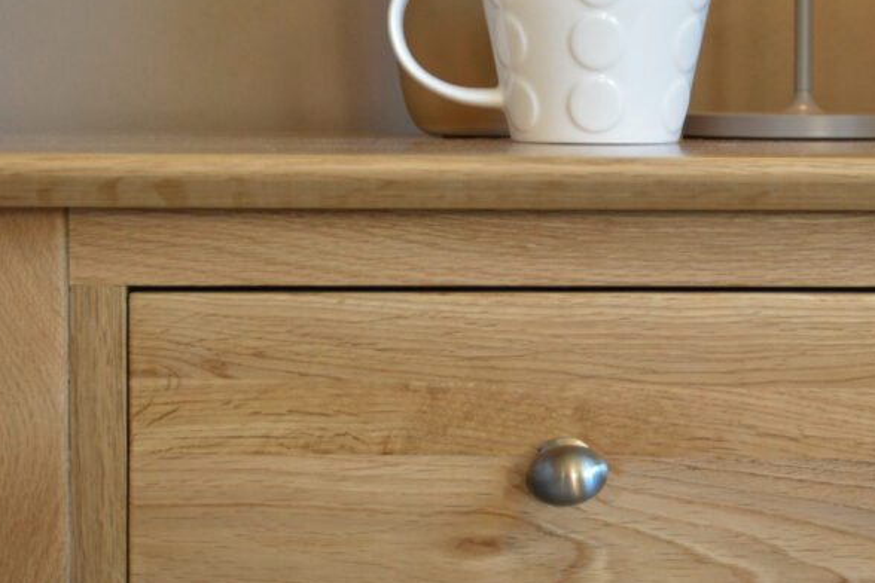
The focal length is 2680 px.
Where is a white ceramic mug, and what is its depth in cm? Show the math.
Location: (582, 33)
Opposite edges: (389, 30), (700, 33)
Span in the image = √((700 - 389)² + (33 - 30)²) = 311 px
Real span ≈ 11.6 cm
Distance = focal length · real span / span in the image = 2680 · 11.6 / 311 = 100.0 cm
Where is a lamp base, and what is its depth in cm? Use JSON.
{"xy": [801, 127], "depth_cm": 111.6}
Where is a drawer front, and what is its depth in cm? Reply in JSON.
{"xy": [459, 421], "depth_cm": 93.3}
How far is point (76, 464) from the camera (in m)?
0.932
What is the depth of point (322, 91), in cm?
128.4
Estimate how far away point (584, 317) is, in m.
0.932
